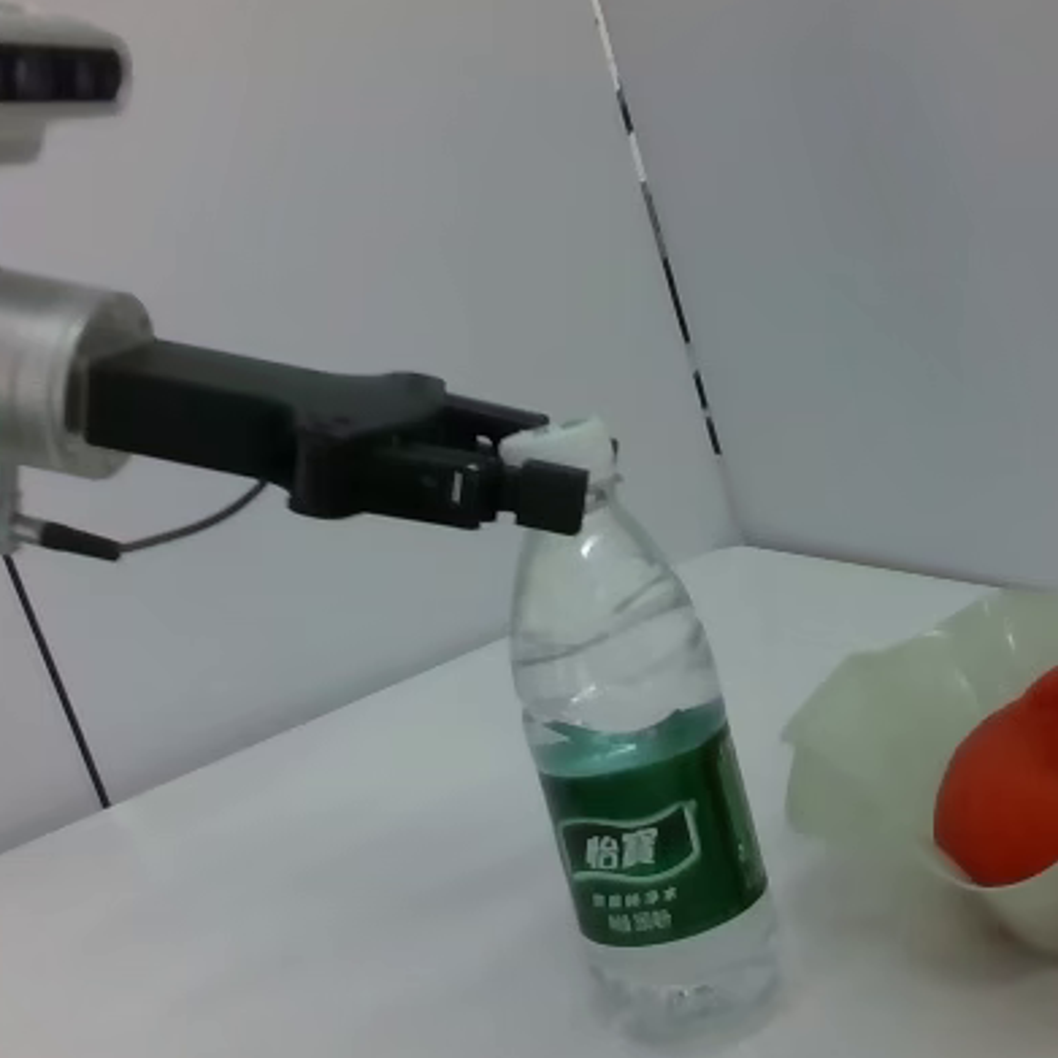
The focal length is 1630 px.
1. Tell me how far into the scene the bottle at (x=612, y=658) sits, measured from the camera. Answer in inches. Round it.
18 inches
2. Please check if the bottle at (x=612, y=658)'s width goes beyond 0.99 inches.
yes
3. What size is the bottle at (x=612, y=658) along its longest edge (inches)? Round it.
7 inches
